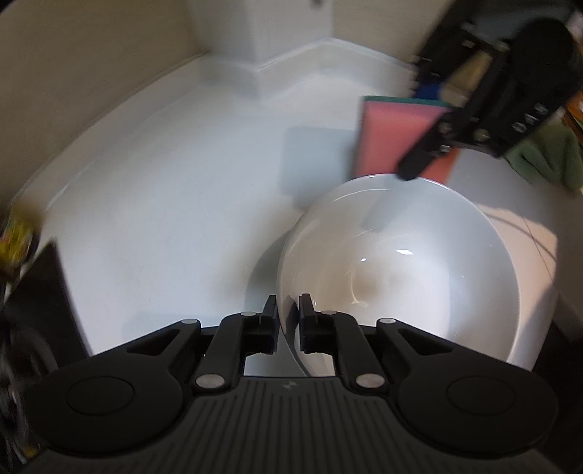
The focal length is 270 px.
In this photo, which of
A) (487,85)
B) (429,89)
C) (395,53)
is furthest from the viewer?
(395,53)

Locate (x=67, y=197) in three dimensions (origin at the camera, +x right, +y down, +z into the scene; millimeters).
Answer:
(-338, -65, 305)

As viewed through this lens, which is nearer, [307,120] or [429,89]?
[429,89]

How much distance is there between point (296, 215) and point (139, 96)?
312mm

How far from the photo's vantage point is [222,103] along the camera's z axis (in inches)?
13.97

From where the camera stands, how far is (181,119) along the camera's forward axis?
34.8 centimetres

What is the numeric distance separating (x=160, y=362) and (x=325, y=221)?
5.58 inches

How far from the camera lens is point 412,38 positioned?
24.8cm

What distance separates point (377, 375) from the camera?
0.203 feet

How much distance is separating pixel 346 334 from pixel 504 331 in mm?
125

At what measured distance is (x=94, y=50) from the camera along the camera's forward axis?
22.6 cm

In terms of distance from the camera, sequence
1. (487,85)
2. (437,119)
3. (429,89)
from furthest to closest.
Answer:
(429,89) → (437,119) → (487,85)

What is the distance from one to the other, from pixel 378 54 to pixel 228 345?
0.387 meters

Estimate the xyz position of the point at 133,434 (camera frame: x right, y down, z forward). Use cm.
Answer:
(-3.2, 3.9, 3.8)

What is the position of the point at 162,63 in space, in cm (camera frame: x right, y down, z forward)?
(-20.1, -27.2, 32.3)

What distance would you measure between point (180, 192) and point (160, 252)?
0.073 m

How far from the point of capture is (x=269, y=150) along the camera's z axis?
300mm

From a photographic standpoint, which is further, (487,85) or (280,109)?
(280,109)

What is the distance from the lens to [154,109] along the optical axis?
1.178ft

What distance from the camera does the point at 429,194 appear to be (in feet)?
0.570

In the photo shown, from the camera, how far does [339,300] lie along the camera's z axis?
0.655 feet

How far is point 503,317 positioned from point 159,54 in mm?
503
